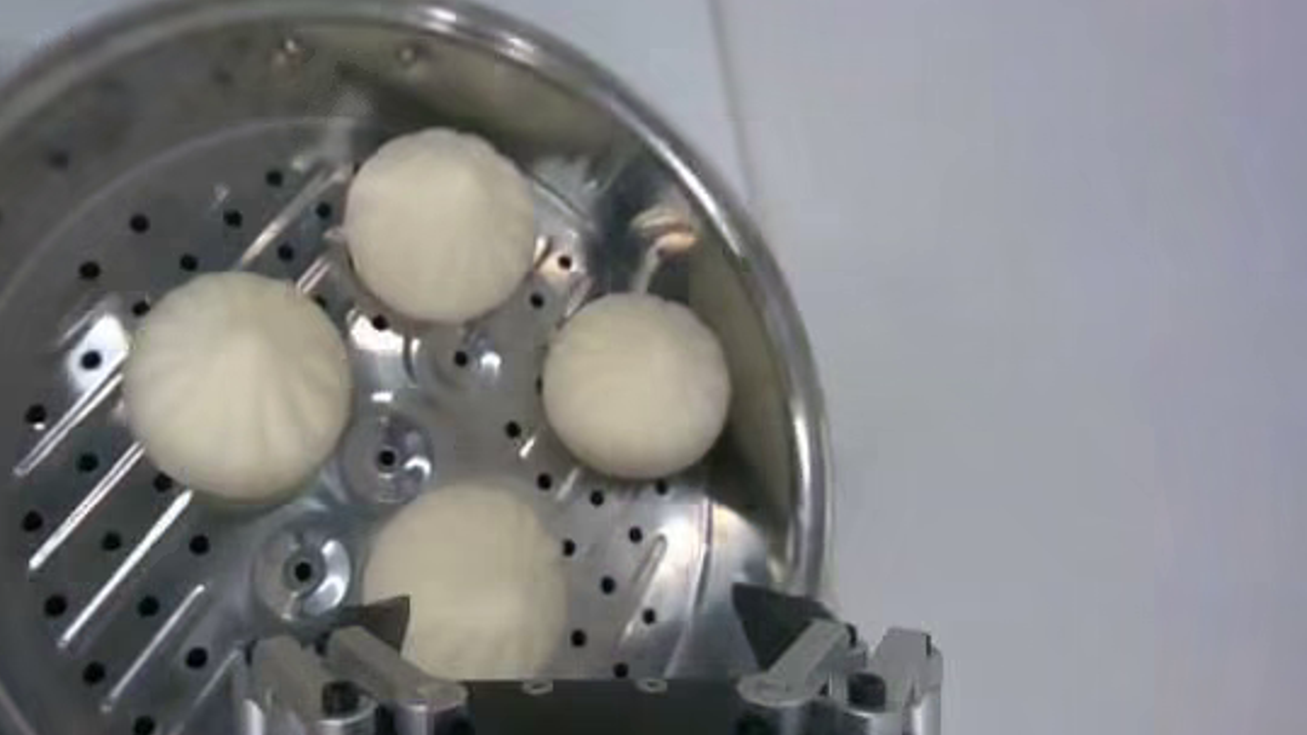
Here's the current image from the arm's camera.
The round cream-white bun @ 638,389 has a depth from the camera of 30.8 centimeters.
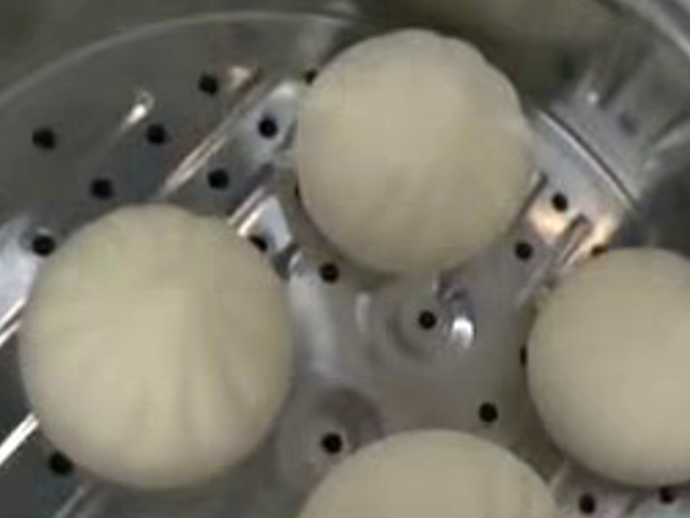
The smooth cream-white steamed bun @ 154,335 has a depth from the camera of 21.6 centimeters.
